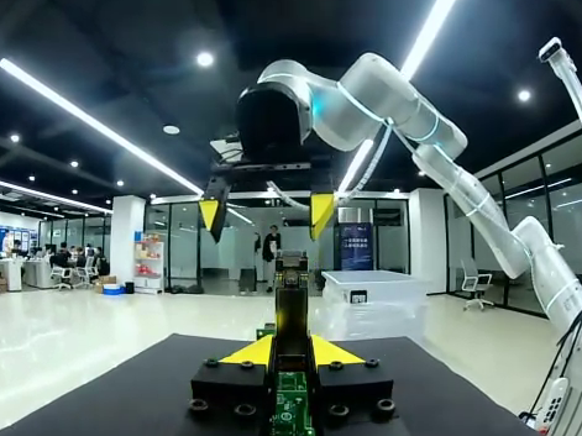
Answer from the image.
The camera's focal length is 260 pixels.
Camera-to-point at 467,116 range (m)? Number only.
2.59

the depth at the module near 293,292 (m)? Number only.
0.10

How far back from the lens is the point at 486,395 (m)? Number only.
0.26

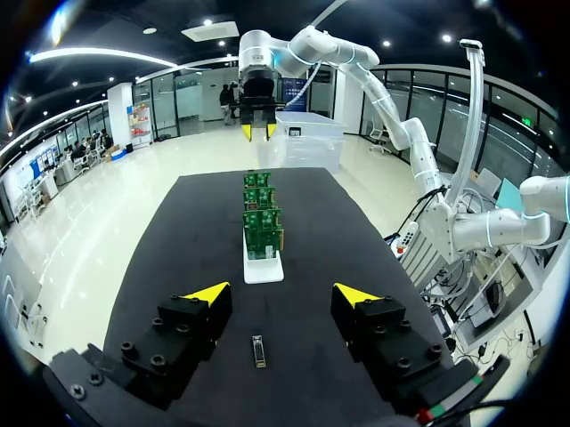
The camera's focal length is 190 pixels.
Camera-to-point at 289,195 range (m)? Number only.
0.65

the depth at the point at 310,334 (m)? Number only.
0.27

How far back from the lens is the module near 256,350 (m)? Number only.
0.24

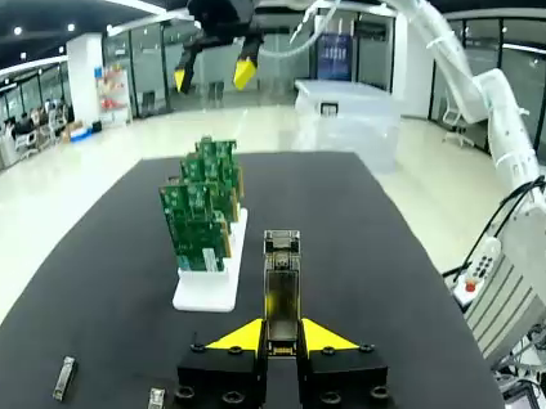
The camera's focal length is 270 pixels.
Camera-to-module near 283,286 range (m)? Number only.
0.10

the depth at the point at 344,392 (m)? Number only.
0.06

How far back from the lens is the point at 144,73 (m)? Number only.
5.14

